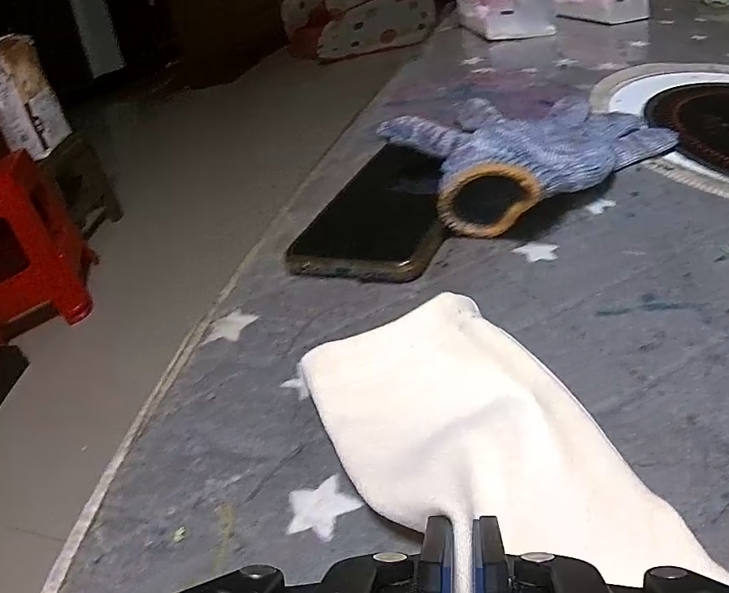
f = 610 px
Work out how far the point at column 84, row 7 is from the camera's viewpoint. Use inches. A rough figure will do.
157
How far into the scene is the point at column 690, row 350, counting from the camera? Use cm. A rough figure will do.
21
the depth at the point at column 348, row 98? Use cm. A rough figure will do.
266
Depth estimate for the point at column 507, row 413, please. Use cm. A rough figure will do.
17
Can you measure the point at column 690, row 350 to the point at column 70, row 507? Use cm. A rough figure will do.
120
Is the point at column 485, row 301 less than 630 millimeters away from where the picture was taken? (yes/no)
yes
